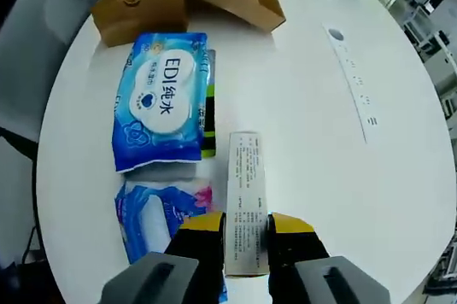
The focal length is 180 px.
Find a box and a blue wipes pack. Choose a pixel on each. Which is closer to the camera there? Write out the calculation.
Box: at (247, 260), depth ≈ 8.6 cm
Blue wipes pack: at (161, 93), depth ≈ 18.0 cm
Depths: 8.6 < 18.0
Answer: box
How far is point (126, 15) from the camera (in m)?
0.184
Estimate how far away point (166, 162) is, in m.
0.193
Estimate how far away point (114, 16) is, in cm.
17.6
